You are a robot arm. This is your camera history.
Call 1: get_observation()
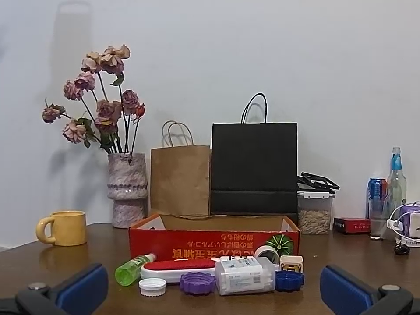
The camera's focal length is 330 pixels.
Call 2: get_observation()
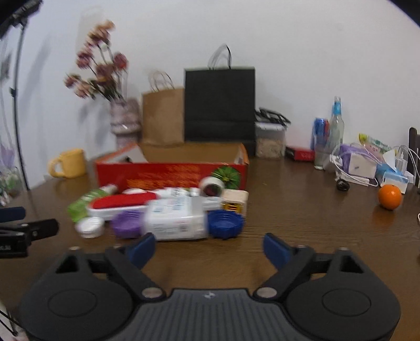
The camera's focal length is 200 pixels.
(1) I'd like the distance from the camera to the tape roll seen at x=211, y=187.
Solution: The depth is 35 cm.
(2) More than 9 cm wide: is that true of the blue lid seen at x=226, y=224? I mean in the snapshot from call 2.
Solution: No.
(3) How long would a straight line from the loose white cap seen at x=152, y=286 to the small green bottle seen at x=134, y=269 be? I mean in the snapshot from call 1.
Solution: Best guess: 6 cm.
